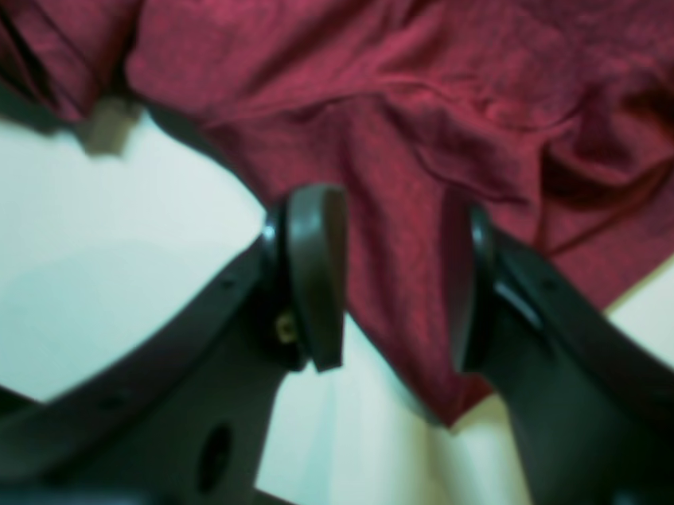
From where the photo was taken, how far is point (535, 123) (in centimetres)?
14.8

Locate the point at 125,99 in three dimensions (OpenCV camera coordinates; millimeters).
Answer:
(-77, -57, 172)

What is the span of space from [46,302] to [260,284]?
0.12m

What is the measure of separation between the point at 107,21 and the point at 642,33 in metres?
0.17

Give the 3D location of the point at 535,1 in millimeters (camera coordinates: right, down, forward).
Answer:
(72, -90, 149)

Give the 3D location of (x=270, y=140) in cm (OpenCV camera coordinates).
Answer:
(-2.2, -3.8, 15.2)

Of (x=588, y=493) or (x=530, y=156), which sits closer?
(x=588, y=493)

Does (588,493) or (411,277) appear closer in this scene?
(588,493)

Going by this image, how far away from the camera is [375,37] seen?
15.1 cm

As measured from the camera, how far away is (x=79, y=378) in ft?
0.54

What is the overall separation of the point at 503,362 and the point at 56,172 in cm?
16.9

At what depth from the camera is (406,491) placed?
156 mm

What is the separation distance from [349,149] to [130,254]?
0.09m

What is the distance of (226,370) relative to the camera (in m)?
0.07

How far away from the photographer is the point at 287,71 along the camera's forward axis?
0.15 m

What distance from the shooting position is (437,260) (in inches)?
5.84

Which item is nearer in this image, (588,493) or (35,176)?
(588,493)

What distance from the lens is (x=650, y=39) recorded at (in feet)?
0.42

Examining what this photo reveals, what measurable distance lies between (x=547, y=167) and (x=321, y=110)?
8.1cm

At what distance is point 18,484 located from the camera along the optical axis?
0.149ft

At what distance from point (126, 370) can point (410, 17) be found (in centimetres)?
14.3
